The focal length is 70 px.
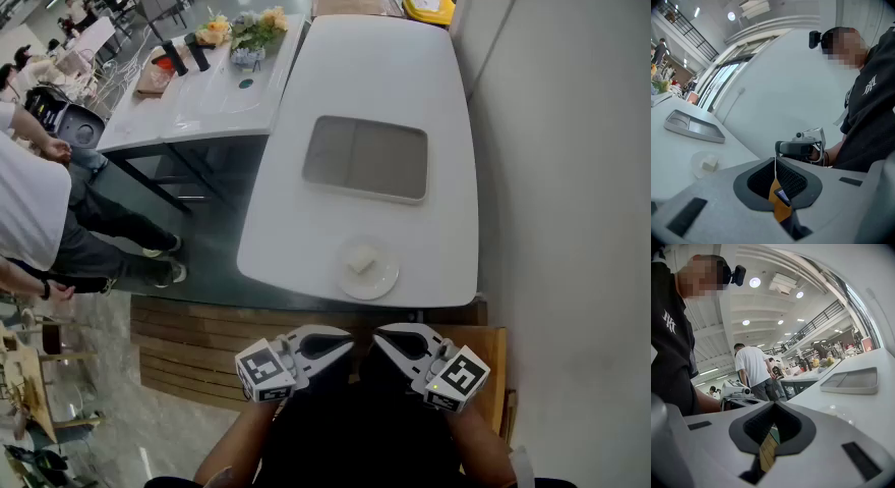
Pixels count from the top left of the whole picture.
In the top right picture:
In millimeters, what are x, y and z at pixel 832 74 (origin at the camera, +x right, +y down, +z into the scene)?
(765, -610, 665)

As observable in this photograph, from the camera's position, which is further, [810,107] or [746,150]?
[810,107]

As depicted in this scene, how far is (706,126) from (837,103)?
3.809 feet

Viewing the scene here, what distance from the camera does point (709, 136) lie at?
29.0cm

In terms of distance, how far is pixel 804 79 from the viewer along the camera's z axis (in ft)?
2.439

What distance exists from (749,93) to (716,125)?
0.605 meters

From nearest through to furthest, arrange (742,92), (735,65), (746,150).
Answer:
(746,150) → (742,92) → (735,65)

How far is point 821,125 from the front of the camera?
599 mm

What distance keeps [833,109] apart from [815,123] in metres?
0.255

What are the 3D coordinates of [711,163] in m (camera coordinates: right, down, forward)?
(-0.190, 0.128, 0.163)

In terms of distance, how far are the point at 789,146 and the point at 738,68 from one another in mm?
2717

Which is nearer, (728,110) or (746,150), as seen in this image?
(746,150)

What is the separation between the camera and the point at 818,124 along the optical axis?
1.982ft

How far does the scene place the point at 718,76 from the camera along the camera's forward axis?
2.173m

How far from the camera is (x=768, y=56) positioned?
104.2 cm

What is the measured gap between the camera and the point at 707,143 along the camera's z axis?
260mm

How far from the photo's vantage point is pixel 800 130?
2.084 ft
